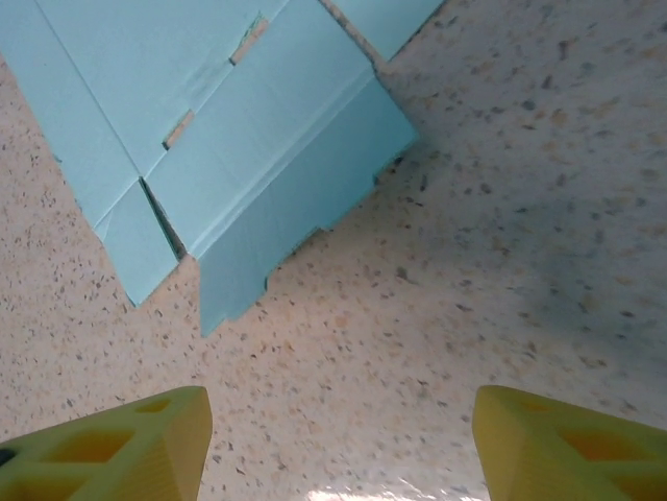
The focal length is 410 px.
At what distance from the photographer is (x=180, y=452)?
0.260 feet

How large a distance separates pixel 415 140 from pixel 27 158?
0.682ft

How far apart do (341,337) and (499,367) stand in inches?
1.98

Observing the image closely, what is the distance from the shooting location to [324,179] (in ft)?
0.454

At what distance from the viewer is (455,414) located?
123 millimetres

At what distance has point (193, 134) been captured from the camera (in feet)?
0.534

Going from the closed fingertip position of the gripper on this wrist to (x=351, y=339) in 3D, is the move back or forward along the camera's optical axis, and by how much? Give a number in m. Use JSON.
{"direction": "forward", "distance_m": 0.044}

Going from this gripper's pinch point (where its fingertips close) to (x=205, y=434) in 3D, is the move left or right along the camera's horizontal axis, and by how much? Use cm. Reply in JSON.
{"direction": "left", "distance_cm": 3.1}

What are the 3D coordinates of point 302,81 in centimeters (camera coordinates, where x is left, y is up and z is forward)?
(1.1, 5.9, 14.0)

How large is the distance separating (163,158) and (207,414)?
0.117 m

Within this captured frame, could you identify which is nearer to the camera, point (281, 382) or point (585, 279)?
point (585, 279)

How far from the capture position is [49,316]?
0.212 m

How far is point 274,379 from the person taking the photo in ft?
0.497

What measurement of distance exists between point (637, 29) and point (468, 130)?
4.5 centimetres

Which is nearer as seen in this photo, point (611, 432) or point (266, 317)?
point (611, 432)

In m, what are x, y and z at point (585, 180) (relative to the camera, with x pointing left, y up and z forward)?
(-0.065, 0.019, 0.106)

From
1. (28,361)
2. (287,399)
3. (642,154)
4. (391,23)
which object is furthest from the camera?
(28,361)

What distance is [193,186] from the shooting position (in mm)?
164

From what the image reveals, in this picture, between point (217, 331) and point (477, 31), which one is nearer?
point (477, 31)

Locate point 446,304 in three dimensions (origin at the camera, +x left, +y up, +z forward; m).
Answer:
(-0.034, -0.015, 0.123)

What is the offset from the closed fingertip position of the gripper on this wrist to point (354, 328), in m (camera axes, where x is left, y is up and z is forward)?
(-0.005, 0.010, 0.043)

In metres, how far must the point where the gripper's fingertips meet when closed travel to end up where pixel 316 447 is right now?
0.063

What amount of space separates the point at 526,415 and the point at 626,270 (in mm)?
55

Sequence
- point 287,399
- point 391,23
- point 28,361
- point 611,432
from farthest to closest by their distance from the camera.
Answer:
1. point 28,361
2. point 287,399
3. point 391,23
4. point 611,432

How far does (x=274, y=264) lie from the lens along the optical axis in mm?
148

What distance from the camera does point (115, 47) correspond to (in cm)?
18.0

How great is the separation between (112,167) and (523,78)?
6.71 inches
